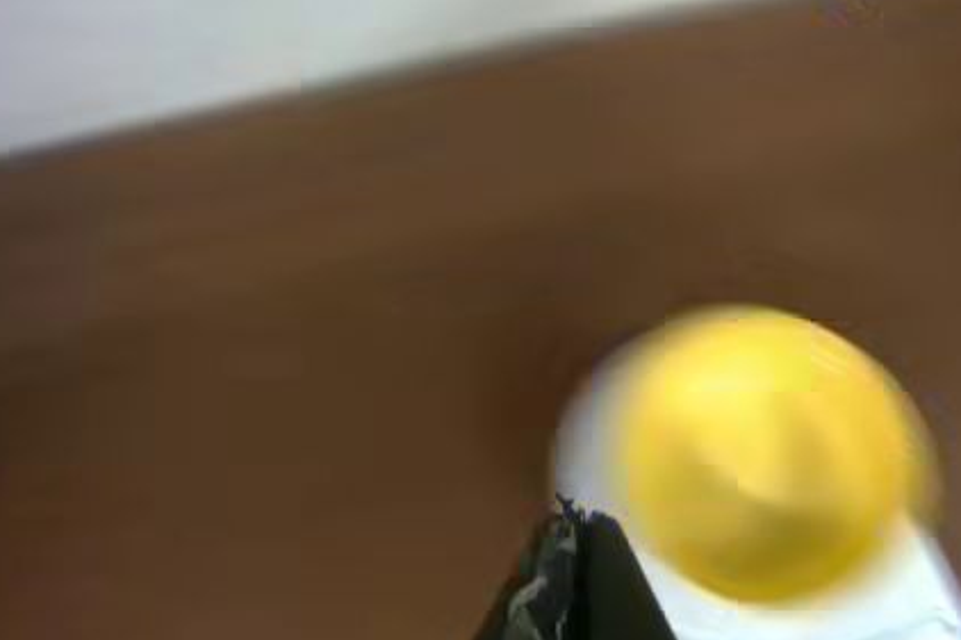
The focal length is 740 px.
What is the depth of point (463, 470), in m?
0.373
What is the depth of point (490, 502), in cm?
36.5
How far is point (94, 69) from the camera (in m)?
0.451
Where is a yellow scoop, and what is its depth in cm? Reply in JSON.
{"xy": [770, 452], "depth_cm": 33.1}
